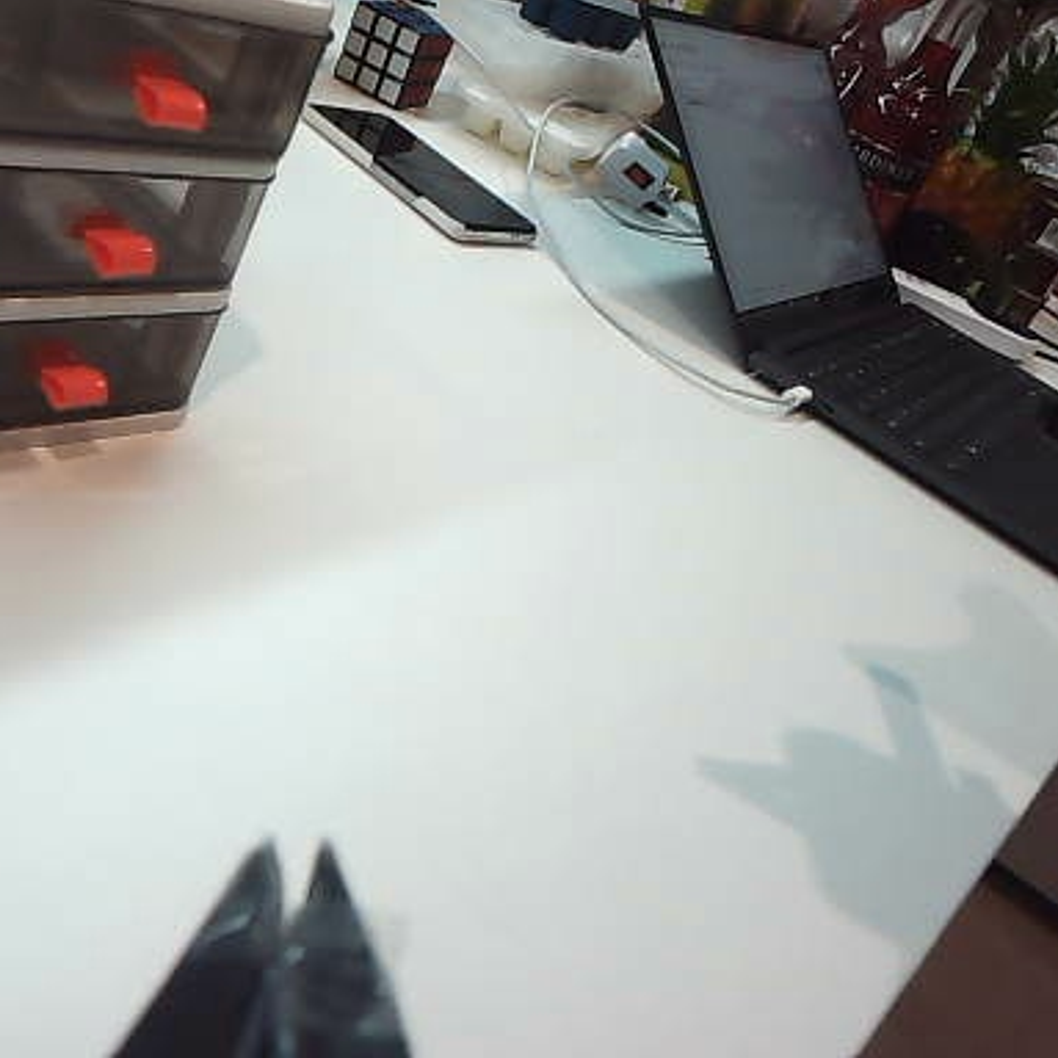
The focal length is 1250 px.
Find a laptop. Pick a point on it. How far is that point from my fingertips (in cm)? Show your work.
Where the fingertips would meet: pixel (296, 901), depth ≈ 9.5 cm
Laptop: pixel (901, 382), depth ≈ 77.7 cm
Ahead = object depth - fingertip depth = 77.7 - 9.5 = 68.2 cm
Right of the fingertips ≈ 30.7 cm
Down from the fingertips ≈ -4.8 cm
Straight-line distance = √(ahead² + right² + down²) = √(68.2² + 30.7² + (-4.8)²) = 74.9 cm
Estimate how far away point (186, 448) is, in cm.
43.7
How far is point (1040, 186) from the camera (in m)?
1.06
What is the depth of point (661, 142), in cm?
96.2
